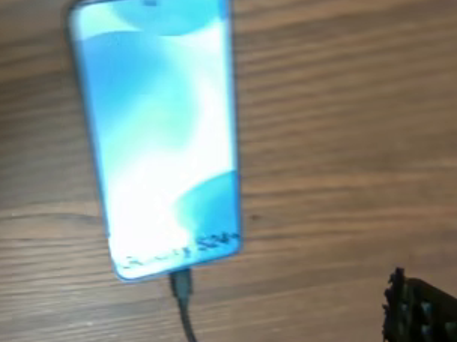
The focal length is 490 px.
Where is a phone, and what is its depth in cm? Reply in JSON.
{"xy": [151, 33], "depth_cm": 22.8}
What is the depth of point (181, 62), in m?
0.238
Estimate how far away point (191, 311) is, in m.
0.310
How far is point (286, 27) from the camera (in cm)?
25.4
